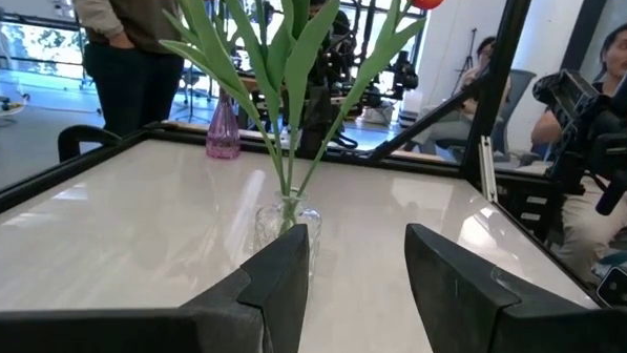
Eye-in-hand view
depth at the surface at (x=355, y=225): 50.4 cm
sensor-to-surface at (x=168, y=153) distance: 68.4 cm
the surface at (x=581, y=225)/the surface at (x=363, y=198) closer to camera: the surface at (x=363, y=198)
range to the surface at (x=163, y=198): 50.6 cm
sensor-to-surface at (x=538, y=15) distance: 288.6 cm
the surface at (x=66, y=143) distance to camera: 62.4 cm
